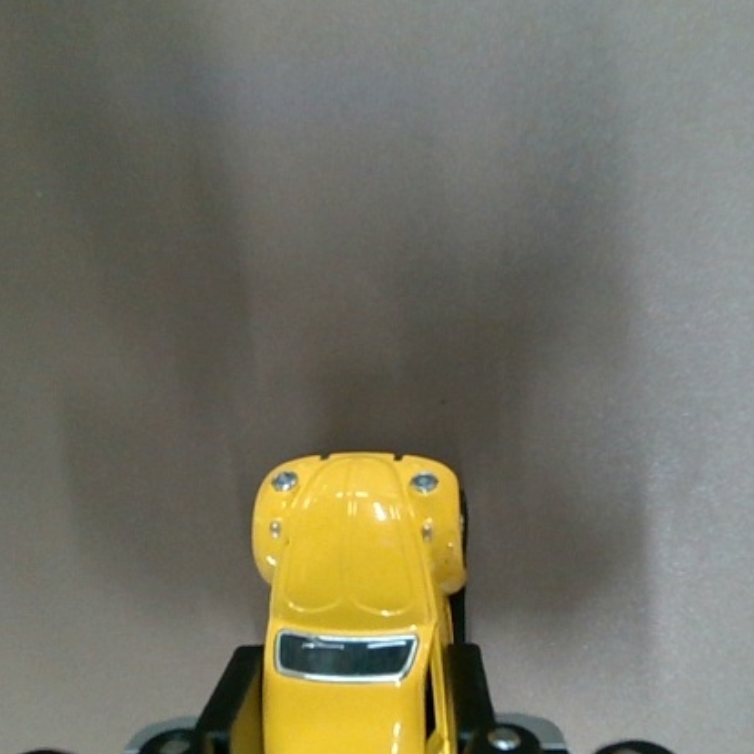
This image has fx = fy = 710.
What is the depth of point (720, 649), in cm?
15.6
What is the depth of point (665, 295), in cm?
14.9
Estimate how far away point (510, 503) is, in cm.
15.9
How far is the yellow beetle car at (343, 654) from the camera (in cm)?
14.3
